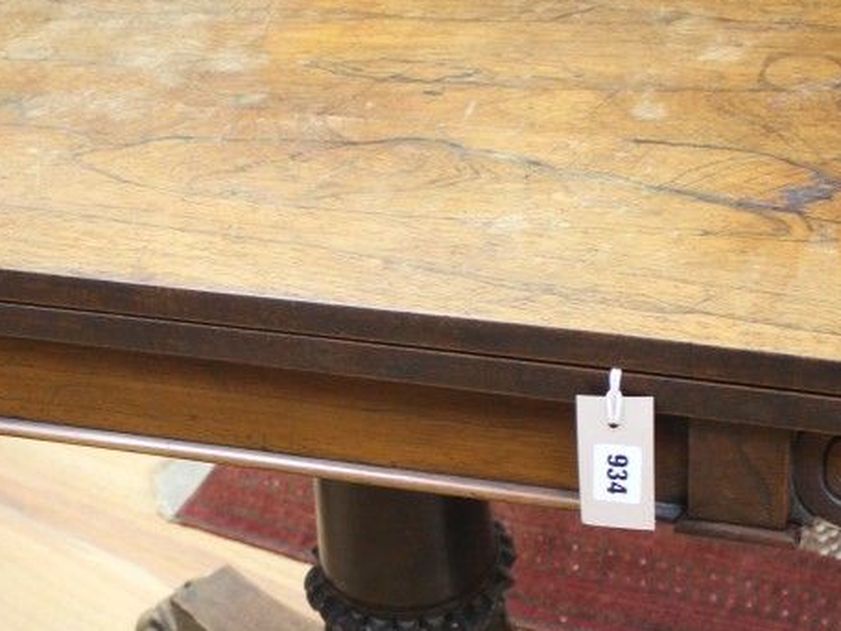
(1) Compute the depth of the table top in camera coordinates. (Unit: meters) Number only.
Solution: 1.70
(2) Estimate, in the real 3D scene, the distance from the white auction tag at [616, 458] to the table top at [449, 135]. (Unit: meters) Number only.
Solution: 0.23
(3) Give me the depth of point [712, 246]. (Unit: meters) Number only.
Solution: 1.60
